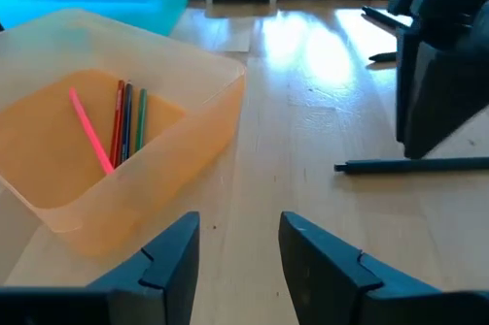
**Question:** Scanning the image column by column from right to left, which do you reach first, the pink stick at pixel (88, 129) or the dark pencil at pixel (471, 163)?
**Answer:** the dark pencil

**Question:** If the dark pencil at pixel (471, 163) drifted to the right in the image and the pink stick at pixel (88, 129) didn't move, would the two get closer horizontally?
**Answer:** no

